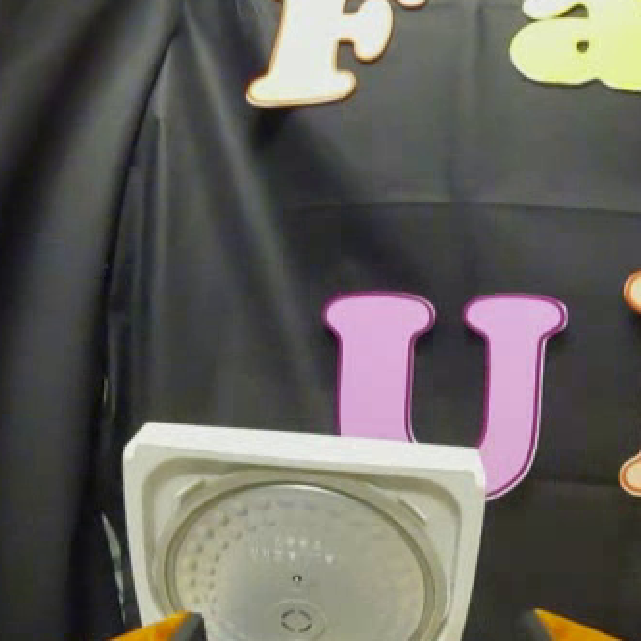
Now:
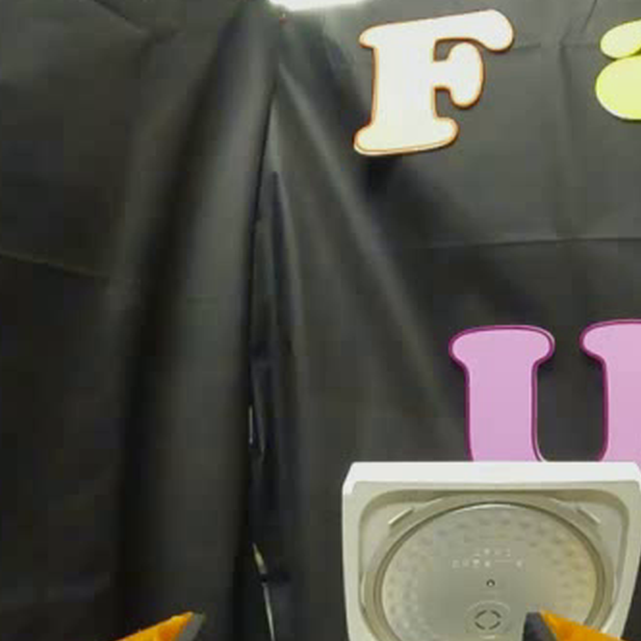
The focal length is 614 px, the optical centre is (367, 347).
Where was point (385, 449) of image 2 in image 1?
[242, 420]
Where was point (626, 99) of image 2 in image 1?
[542, 61]
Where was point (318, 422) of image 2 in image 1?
[171, 384]
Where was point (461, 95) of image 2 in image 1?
[365, 49]
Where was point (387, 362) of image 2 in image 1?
[255, 325]
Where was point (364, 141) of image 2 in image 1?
[257, 92]
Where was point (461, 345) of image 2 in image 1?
[335, 311]
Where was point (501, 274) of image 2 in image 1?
[384, 236]
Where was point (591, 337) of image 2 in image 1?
[476, 311]
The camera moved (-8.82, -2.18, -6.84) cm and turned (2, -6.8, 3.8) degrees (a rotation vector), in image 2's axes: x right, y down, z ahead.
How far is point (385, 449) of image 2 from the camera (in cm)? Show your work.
In image 1: (242, 420)
Lens distortion: too large to triangulate
Depth by eye ≈ 88.0 cm
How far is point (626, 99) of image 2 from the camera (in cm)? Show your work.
In image 1: (542, 61)
Lens distortion: too large to triangulate
Depth by eye ≈ 81.4 cm
